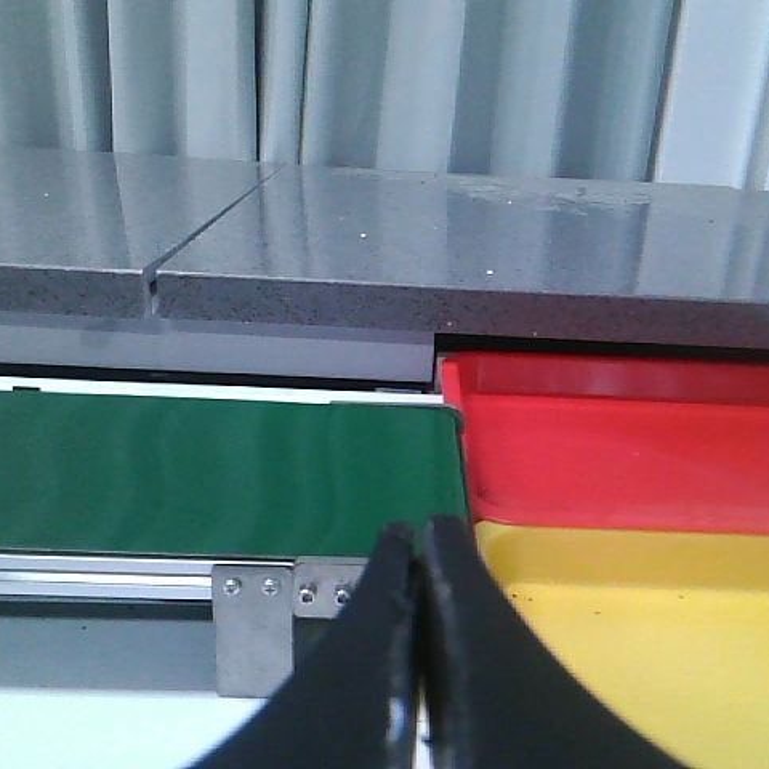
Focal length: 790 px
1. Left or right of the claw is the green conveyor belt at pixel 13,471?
left
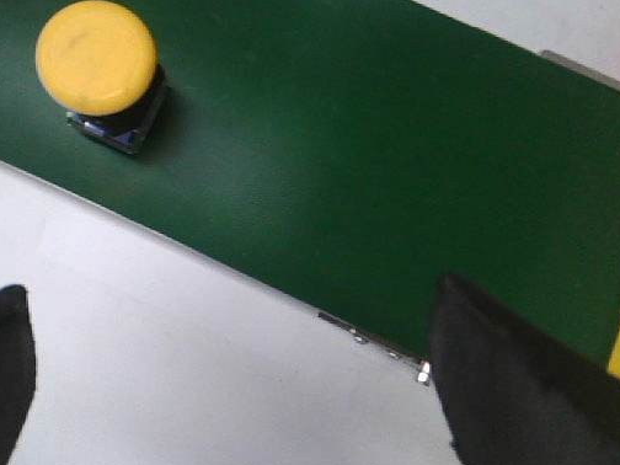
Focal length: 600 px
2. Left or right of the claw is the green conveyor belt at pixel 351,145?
right
